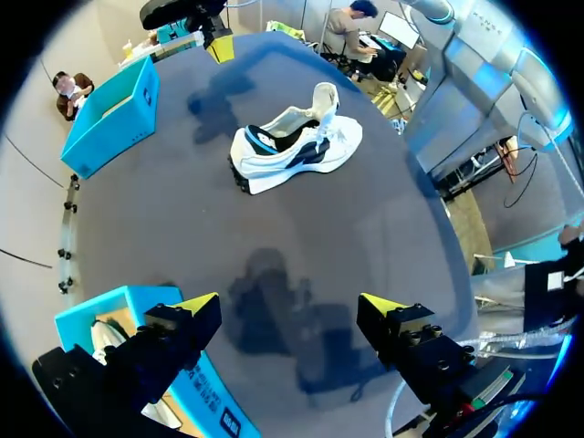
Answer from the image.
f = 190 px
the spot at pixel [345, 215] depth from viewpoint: 36.1 cm.
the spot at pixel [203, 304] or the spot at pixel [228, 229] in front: The spot at pixel [203, 304].
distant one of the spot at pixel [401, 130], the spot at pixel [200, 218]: The spot at pixel [401, 130].
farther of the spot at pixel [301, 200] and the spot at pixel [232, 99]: The spot at pixel [232, 99].
